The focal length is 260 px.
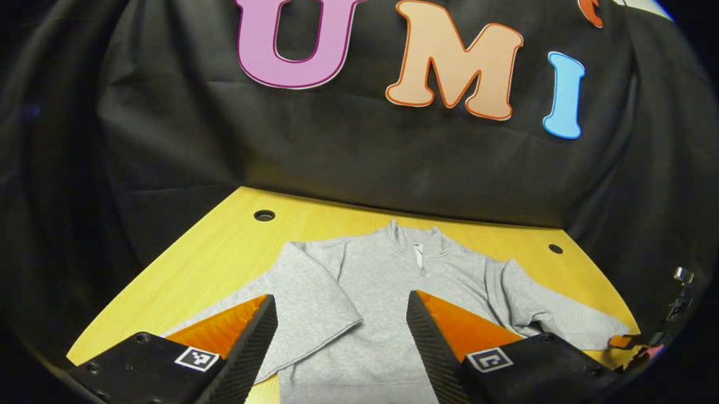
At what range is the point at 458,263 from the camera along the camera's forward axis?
0.539m

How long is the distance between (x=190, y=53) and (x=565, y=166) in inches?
43.54

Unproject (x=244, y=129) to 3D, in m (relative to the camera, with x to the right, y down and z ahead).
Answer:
(-0.293, -0.208, 0.591)

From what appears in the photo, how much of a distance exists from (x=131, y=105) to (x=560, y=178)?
1247 mm

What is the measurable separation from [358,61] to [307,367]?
25.33 inches

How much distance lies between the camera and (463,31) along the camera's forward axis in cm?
44.0

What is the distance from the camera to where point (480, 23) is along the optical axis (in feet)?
1.382

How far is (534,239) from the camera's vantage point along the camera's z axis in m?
0.661

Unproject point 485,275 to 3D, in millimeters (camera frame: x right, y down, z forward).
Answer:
(279, 188, 504)

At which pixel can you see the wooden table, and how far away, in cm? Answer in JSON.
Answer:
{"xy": [209, 258], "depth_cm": 42.4}

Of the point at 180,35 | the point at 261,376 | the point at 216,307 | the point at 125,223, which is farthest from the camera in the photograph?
the point at 125,223

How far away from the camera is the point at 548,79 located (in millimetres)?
472

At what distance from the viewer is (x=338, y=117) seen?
57.1cm

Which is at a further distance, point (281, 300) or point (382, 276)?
point (382, 276)

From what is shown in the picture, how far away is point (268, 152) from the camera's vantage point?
0.628 m

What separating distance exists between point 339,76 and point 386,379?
64.4 centimetres

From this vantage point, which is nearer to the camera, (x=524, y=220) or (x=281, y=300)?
(x=281, y=300)

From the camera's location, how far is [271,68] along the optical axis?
0.503m
